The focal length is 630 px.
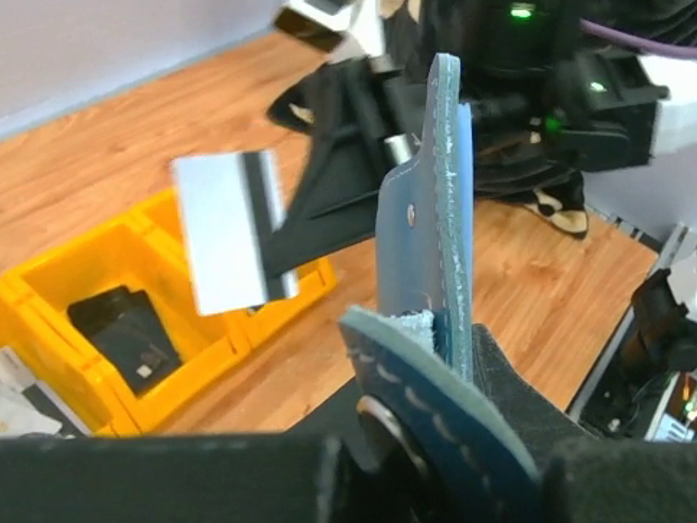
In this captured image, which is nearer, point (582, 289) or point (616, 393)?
point (616, 393)

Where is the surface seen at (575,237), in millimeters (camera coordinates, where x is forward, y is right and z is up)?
(830, 315, 33)

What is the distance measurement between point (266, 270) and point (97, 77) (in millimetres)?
639

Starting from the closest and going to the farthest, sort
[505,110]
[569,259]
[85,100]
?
1. [505,110]
2. [569,259]
3. [85,100]

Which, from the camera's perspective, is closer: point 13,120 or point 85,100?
point 13,120

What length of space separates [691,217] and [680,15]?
1.213ft

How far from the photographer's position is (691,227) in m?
0.875

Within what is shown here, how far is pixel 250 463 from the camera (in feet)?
0.116

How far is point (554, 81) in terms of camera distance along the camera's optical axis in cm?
37.4

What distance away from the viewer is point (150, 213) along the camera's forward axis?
0.665m

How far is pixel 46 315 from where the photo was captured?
565 mm

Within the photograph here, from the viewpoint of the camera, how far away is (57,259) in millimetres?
612

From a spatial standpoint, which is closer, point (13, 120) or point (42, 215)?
point (42, 215)

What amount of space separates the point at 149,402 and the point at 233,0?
2.199 ft

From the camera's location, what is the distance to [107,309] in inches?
25.88

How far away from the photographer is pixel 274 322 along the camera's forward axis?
640 mm

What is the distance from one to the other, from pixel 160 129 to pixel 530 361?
0.555 metres

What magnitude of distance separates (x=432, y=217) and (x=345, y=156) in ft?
0.882

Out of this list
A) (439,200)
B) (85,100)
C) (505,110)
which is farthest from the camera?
(85,100)

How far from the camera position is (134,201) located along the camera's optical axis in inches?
30.26

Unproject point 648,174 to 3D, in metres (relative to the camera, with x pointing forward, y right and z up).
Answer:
(0.877, 0.451, 0.132)

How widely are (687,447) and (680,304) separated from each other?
2.015ft

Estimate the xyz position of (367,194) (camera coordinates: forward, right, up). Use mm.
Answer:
(368, 12, 39)
